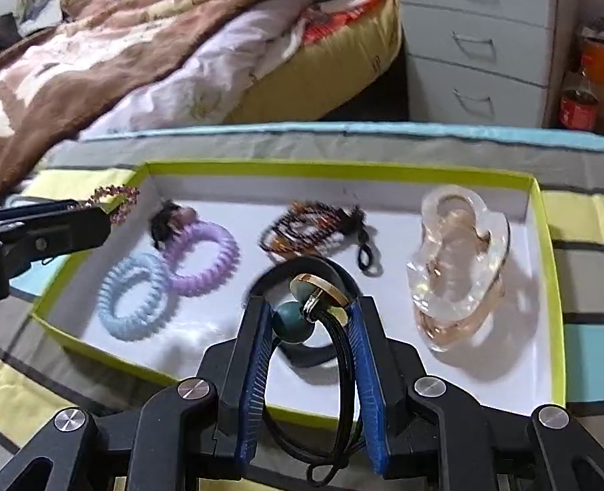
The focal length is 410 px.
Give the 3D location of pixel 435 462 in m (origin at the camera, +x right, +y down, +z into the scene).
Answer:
(0.025, 0.042, 0.067)

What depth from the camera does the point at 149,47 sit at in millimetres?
825

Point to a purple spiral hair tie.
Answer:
(202,256)

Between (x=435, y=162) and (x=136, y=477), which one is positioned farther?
(x=435, y=162)

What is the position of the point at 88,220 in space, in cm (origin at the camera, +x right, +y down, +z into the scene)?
(-9.4, -0.9, 16.2)

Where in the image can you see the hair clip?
(116,200)

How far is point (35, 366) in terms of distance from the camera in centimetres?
21.8

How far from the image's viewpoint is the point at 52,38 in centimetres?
138.7

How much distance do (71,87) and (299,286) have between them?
0.76m

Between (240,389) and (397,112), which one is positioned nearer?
(240,389)

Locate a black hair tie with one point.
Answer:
(170,223)

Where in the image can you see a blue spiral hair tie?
(133, 290)

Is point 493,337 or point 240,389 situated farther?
point 493,337

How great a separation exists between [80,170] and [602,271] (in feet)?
1.49

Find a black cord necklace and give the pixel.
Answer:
[343,360]

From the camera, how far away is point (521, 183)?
214 millimetres

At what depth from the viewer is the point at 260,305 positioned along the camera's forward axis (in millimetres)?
116

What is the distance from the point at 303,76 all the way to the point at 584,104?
2.229 ft

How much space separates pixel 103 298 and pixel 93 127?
440mm

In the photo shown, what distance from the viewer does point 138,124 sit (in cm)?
56.3

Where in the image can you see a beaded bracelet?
(310,229)

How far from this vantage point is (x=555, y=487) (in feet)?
0.16

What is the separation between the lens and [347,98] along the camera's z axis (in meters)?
0.90
